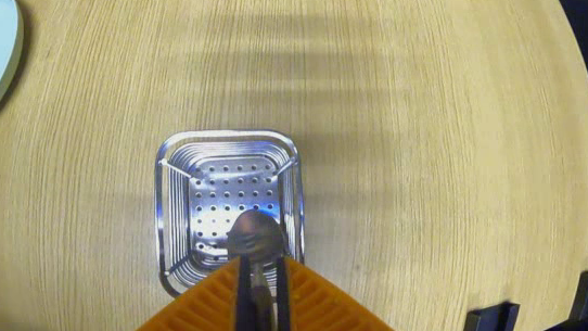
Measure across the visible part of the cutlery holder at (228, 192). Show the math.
Actual size ≈ 11.2 cm
Opposite edges: (156, 215), (303, 208)
Size in the image = √((303 − 156)² + (215 − 208)²) = 147 px
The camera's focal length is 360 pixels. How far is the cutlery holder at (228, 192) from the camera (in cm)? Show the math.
Distance = focal length × actual size / size in the image = 360 × 11.2 / 147 = 27.4 cm
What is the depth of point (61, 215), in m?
0.26
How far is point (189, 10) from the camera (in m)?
0.32
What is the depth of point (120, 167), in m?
0.28
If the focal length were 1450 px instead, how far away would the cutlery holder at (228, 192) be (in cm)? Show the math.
Distance = focal length × actual size / size in the image = 1450 × 11.2 / 147 = 110.5 cm
